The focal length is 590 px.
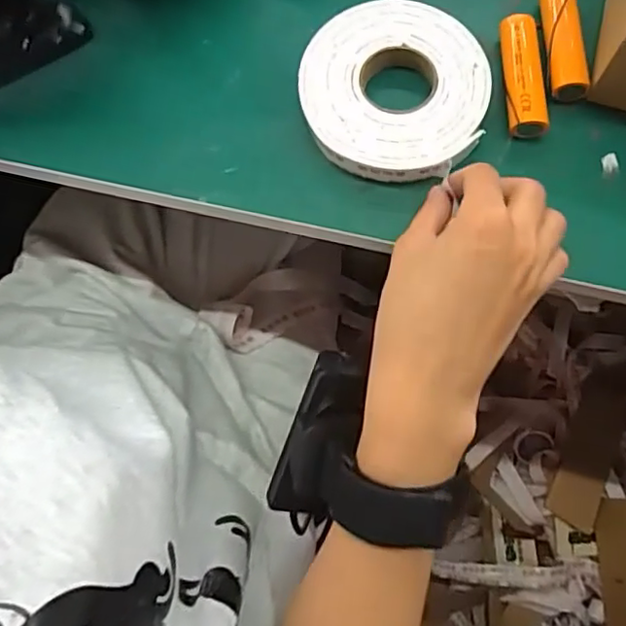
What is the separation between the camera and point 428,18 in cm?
31.1

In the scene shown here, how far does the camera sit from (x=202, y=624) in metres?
0.278

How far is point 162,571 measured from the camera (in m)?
0.253

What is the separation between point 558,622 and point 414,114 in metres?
0.710

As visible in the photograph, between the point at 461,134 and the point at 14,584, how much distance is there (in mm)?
251

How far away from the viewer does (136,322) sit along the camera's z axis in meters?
0.467

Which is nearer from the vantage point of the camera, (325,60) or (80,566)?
(80,566)

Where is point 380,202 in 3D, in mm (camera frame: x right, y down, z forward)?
(38, -62, 317)

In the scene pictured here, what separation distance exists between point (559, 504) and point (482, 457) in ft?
0.402

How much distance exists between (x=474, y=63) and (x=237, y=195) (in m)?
0.151

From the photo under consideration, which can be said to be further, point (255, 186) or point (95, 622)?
point (255, 186)

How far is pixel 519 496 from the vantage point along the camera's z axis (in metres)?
0.778

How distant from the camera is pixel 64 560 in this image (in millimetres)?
219

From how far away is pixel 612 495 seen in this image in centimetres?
76.6

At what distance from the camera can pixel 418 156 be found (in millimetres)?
297

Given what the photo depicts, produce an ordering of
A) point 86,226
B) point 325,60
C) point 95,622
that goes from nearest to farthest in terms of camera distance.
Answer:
point 95,622 → point 325,60 → point 86,226

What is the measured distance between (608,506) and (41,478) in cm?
72.4

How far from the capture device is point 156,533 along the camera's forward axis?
0.838 ft

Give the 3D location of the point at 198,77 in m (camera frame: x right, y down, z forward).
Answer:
(-0.066, -0.141, 0.342)

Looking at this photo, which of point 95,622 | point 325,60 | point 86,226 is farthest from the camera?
point 86,226

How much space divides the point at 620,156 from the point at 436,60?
11.8 cm

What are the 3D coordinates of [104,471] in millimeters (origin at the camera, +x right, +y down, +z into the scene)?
(-72, 53, 250)
